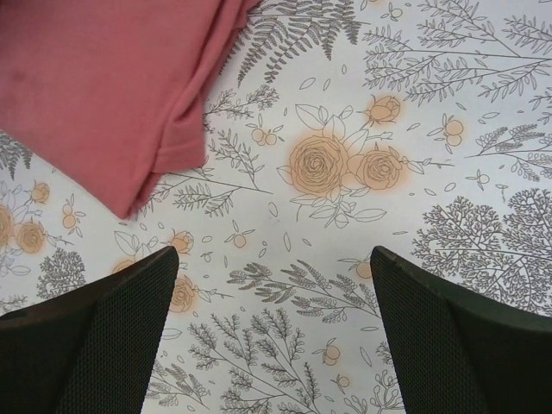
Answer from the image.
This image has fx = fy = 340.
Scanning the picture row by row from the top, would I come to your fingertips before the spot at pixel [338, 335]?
yes
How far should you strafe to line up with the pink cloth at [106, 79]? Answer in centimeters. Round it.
left: 13 cm
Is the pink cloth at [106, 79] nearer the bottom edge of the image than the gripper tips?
no
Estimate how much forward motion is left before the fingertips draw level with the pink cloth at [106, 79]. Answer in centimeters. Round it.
17 cm
